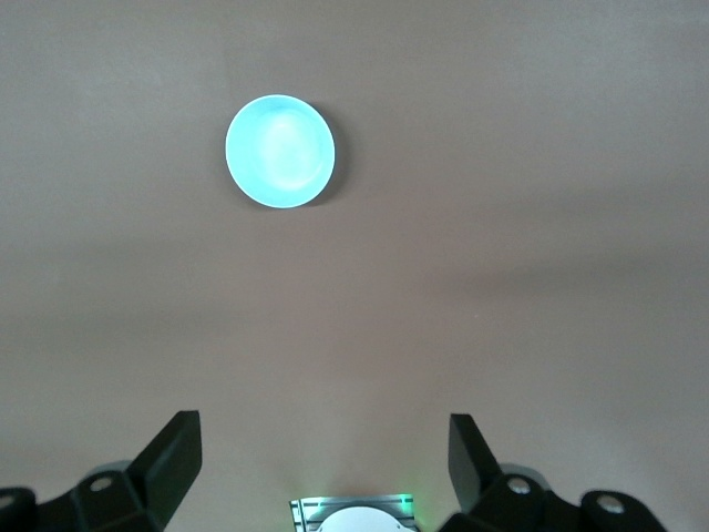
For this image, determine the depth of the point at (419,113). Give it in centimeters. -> Roughly 48.9 centimeters
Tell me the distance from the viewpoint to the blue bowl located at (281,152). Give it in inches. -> Roughly 19.8 inches
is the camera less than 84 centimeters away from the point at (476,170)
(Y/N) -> Y
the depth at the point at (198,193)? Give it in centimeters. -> Roughly 52.6 centimeters
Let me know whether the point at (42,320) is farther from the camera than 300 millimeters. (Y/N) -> Y
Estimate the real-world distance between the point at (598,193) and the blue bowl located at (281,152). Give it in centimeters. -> Roughly 38.2 centimeters
